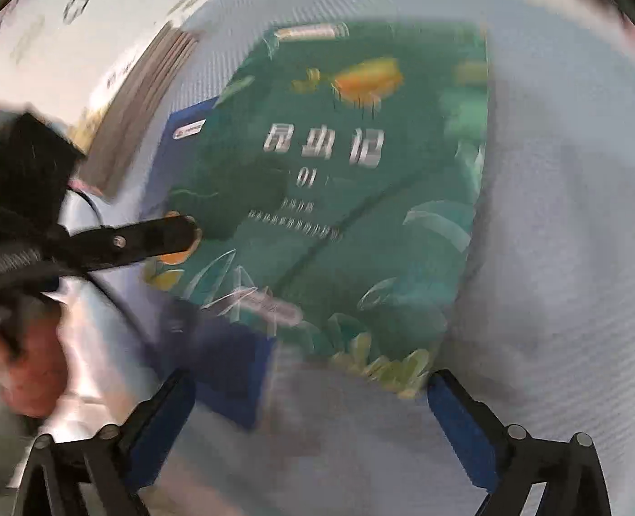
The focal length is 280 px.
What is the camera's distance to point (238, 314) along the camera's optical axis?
13.7cm

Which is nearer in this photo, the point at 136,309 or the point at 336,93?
the point at 336,93

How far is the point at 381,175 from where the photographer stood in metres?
0.122

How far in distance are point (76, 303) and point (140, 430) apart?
344 mm

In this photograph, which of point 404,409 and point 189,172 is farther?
point 189,172

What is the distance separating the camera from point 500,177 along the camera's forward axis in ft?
0.356

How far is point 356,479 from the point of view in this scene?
0.109 metres

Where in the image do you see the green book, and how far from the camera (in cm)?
(351, 198), 12.6 cm

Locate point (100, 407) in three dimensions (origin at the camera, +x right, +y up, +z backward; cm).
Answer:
(-26.2, -16.9, -22.2)

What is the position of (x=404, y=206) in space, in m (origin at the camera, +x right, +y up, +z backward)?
(0.038, 0.023, -0.116)

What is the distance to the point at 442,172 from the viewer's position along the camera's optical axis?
0.365 feet

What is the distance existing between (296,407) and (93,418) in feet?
1.060

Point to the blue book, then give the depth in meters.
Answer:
[225, 370], 0.150 meters

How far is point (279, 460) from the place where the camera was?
0.127 m

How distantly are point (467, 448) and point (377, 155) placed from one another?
0.413 feet

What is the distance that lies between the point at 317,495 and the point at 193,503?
0.135 m

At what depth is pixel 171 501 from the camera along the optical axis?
16.2 cm

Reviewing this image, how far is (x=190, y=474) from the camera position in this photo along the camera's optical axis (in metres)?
0.154

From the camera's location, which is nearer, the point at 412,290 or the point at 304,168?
the point at 412,290
